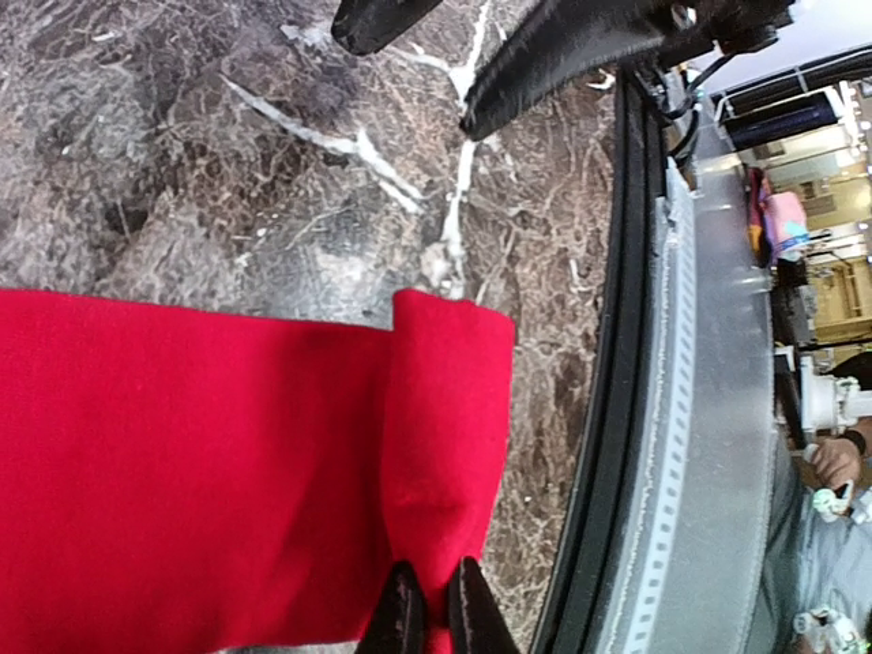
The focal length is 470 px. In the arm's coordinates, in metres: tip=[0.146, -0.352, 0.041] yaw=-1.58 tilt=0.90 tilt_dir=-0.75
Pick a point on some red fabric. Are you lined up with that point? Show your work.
Red fabric: pixel (220, 480)
Where the gripper would land if it went straight down: (381, 554)
Gap right in the image ≈ -0.037 m
Gap up in the image ≈ 0.020 m
Image right, in the arm's axes = (cos(yaw), sin(yaw)) = (cos(-1.58), sin(-1.58)) = (-0.009, -1.000)
Image up, in the arm's axes = (-sin(yaw), cos(yaw)) = (1.000, -0.009)
Move = gap right × image right + gap up × image up = -0.037 × (-0.009, -1.000) + 0.020 × (1.000, -0.009) = (0.020, 0.037) m
New position = tip + move = (0.146, -0.352) + (0.020, 0.037) = (0.166, -0.315) m
Distance to move = √(0.020² + 0.037²) = 0.042 m
Lined up (within 0.02 m)? 0.042 ≥ 0.02, so no
